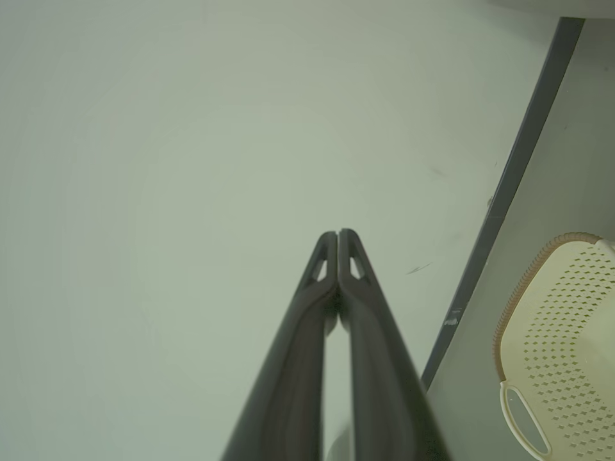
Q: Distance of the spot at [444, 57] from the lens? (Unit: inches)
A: 18.8in
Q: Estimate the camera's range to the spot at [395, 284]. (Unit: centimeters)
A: 76.2cm
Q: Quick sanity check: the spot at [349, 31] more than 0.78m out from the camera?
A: no
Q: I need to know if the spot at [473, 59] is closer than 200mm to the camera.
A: no
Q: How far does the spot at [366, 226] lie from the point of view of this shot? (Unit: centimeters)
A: 65.6cm
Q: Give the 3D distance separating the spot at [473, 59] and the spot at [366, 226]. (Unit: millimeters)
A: 344mm
